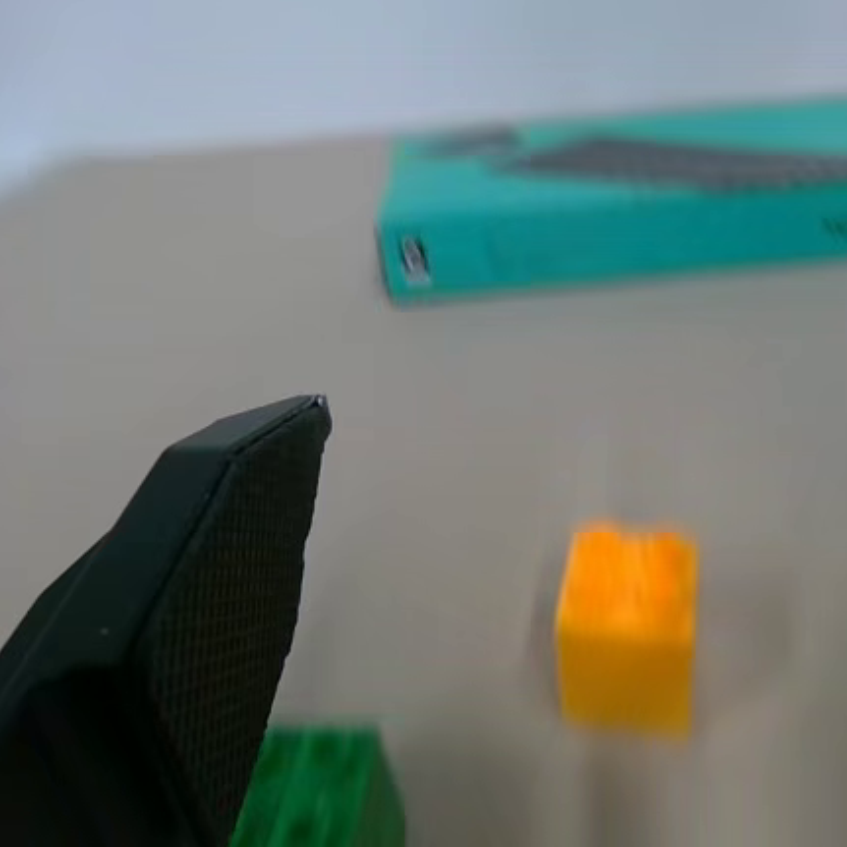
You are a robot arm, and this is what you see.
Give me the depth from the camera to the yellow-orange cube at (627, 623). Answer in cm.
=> about 16.9 cm
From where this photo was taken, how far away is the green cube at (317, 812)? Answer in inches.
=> about 5.3 in
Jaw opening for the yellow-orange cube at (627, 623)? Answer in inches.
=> about 1.2 in
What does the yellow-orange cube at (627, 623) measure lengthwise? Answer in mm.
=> about 48 mm
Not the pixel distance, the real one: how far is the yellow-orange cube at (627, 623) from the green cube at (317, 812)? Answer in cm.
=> about 7.2 cm
